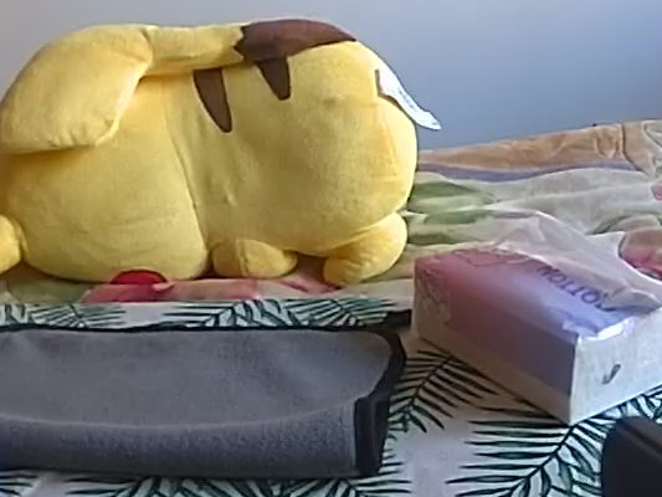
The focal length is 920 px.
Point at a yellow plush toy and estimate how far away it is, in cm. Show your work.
Location: (239, 149)
Edge pixels: (136, 25), (148, 270)
Span in pixels = √((148 - 136)² + (270 - 25)²) = 245 px
True span ≈ 21.7 cm
Distance from the camera = focal length × true span / span in pixels = 920 × 21.7 / 245 = 81.5 cm
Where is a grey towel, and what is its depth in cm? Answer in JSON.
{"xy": [149, 401], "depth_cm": 53.0}
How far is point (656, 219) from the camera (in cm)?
82.1
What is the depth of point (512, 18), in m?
1.715
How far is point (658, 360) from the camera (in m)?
0.508
